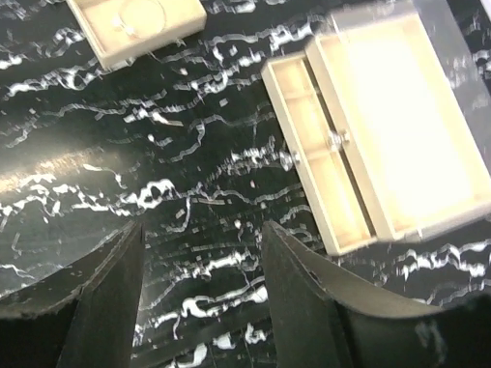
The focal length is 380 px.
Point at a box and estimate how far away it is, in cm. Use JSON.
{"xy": [397, 138], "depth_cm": 41.4}
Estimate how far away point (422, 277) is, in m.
0.44
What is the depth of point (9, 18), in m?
0.43
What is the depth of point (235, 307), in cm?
40.5
